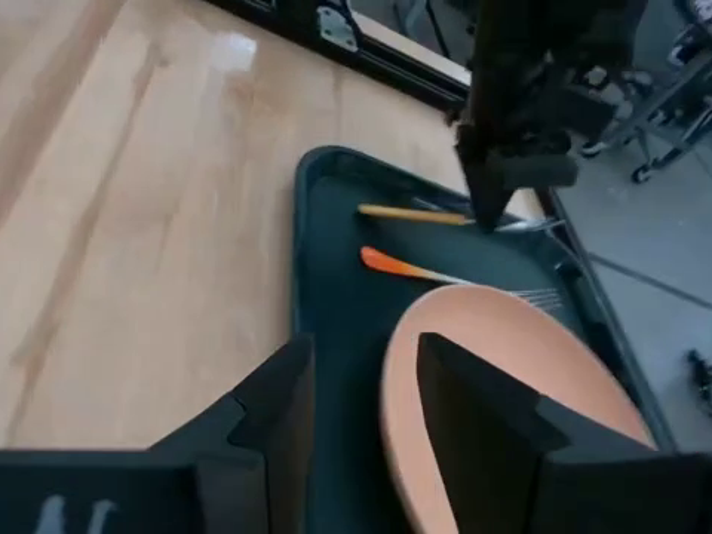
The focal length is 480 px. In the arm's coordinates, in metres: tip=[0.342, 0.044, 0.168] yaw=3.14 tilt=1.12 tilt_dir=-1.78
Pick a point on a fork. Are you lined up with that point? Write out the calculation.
Fork: at (380, 261)
Spot straight below the gripper: (199, 524)
Gap right in the picture ~ 0.117 m
Gap up in the picture ~ 0.207 m
Picture right, in the arm's axes = (cos(yaw), sin(yaw)) = (cos(3.14), sin(3.14)) = (-1.000, 0.002)
Picture up, in the arm's axes = (-sin(yaw), cos(yaw)) = (-0.002, -1.000)
Move = gap right * picture right + gap up * picture up = 0.117 * (-1.000, 0.002) + 0.207 * (-0.002, -1.000) = (-0.117, -0.207) m
Target = tip + move = (0.342, 0.044) + (-0.117, -0.207) = (0.225, -0.163) m
Length of the move = sqrt((-0.117)**2 + (-0.207)**2) = 0.238 m
Lined up (within 0.02 m)? 0.238 >= 0.02, so no
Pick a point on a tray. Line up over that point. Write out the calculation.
Tray: at (353, 298)
Spot straight below the gripper: (199, 524)
Gap right in the picture ~ 0.091 m
Gap up in the picture ~ 0.163 m
Picture right, in the arm's axes = (cos(yaw), sin(yaw)) = (cos(3.14), sin(3.14)) = (-1.000, 0.002)
Picture up, in the arm's axes = (-sin(yaw), cos(yaw)) = (-0.002, -1.000)
Move = gap right * picture right + gap up * picture up = 0.091 * (-1.000, 0.002) + 0.163 * (-0.002, -1.000) = (-0.091, -0.163) m
Target = tip + move = (0.342, 0.044) + (-0.091, -0.163) = (0.251, -0.119) m
Length of the move = sqrt((-0.091)**2 + (-0.163)**2) = 0.187 m
Lined up already (within 0.02 m)? 0.187 >= 0.02, so no
